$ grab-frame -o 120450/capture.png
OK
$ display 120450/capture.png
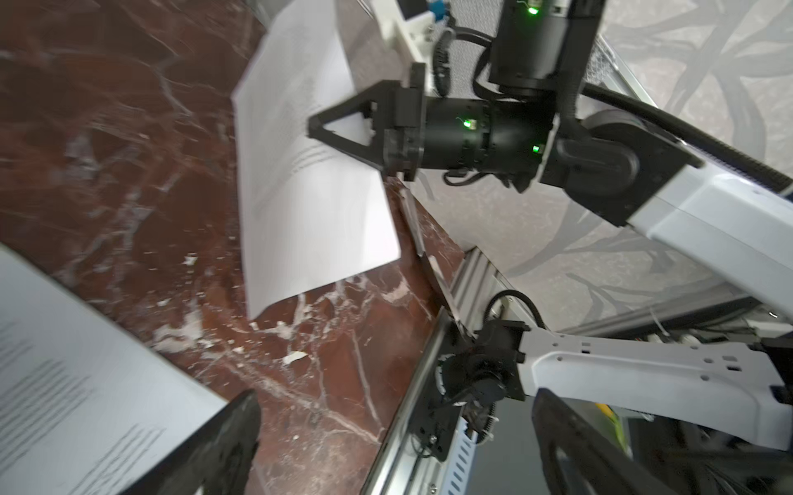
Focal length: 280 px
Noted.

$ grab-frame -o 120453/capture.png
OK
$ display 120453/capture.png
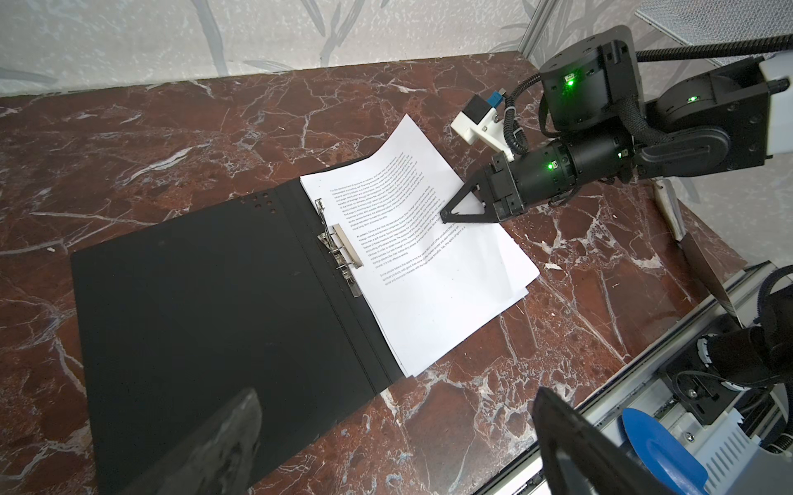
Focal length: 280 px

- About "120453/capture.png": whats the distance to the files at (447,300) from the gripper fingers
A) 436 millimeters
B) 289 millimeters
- B) 289 millimeters
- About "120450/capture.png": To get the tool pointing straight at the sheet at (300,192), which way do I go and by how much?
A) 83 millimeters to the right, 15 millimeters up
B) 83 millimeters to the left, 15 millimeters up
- B) 83 millimeters to the left, 15 millimeters up
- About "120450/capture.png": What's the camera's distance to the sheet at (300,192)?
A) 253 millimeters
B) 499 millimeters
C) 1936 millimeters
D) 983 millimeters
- A) 253 millimeters
